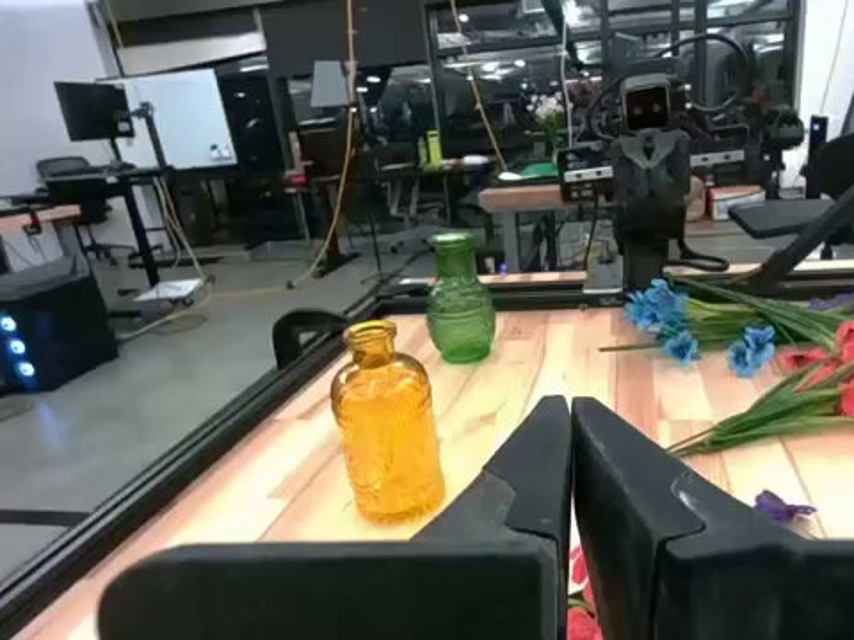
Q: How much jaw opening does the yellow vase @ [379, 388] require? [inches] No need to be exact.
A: Approximately 2 inches.
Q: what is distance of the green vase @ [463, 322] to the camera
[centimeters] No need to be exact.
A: Approximately 62 centimeters.
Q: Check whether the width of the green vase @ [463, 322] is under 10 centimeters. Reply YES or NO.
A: YES.
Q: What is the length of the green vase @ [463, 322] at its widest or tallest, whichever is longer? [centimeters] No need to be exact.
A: Approximately 14 centimeters.
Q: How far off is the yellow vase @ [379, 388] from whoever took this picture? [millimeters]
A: Approximately 358 millimeters.
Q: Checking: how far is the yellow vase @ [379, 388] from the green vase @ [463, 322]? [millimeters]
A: Approximately 265 millimeters.
